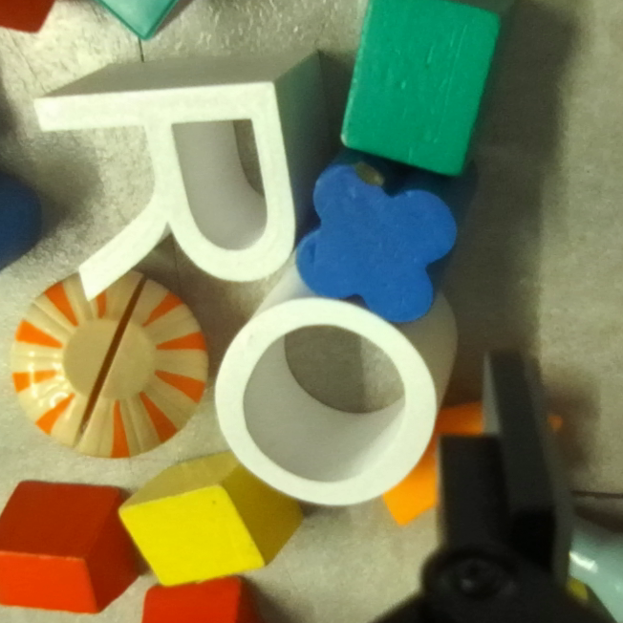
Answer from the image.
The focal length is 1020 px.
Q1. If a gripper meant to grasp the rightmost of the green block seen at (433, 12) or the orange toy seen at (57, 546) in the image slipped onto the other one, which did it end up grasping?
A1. the orange toy

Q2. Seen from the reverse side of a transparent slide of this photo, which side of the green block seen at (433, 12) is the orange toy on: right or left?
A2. right

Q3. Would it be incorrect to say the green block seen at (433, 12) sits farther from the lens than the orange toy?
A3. yes

